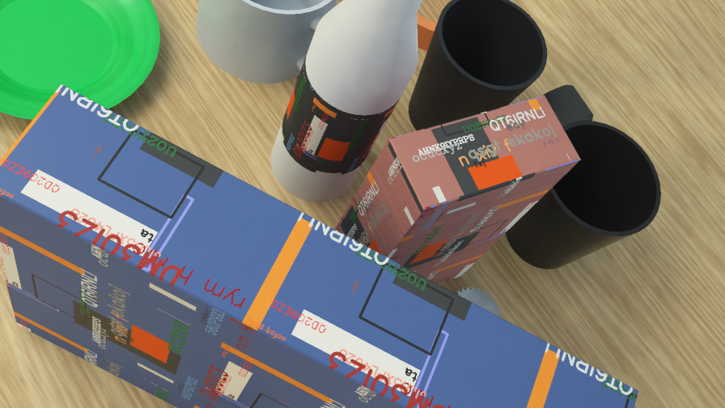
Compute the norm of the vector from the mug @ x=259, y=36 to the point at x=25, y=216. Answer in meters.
0.255 metres

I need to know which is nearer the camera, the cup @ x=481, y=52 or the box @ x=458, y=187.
The box

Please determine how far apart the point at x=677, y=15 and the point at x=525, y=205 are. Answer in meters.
0.374 metres

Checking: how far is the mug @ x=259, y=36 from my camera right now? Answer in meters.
0.568 metres

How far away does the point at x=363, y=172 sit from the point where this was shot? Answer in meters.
0.609 metres

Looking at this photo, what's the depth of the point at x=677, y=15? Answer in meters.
0.764 metres

